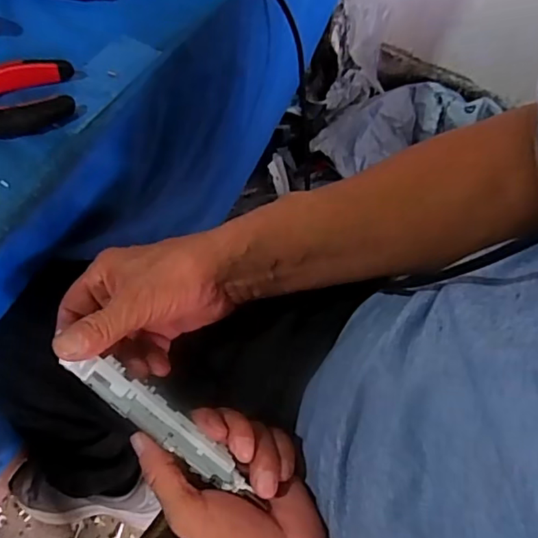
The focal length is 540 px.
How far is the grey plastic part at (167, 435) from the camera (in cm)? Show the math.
Opposite edges: (80, 361), (252, 497)
True size ≈ 13.5 cm
Size in pixels = √((252 − 80)² + (497 − 361)²) = 219 px
Depth = focal length × true size ÷ size in pixels = 540 × 13.5 ÷ 219 = 33.3 cm
